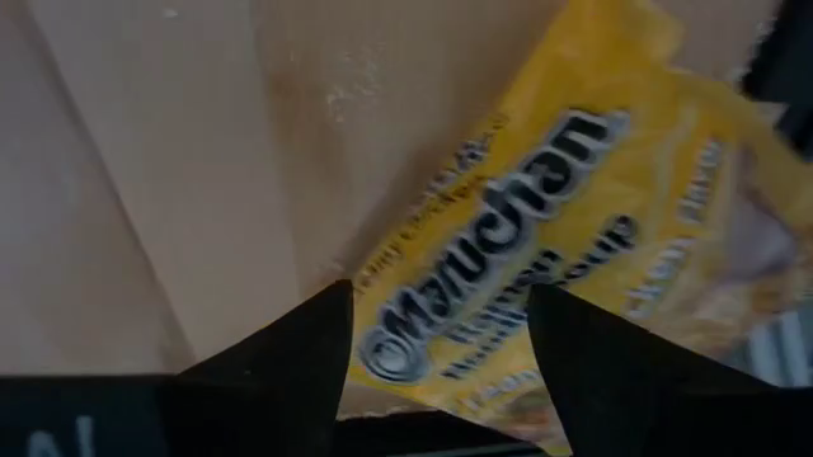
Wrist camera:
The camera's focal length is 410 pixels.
Q: How far is the yellow Maruchan packet from my fingertips? Give it in cm.
A: around 5.1 cm
